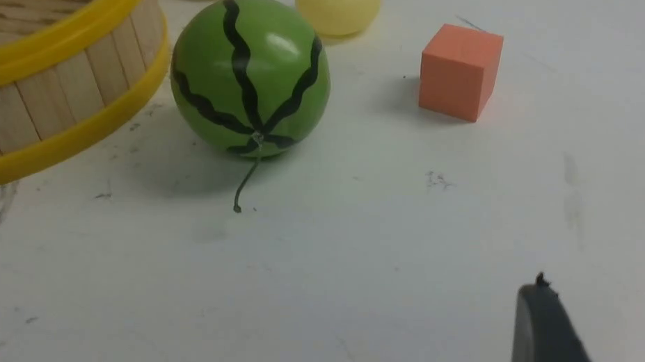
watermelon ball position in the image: column 249, row 76
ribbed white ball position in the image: not in frame
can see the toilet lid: false
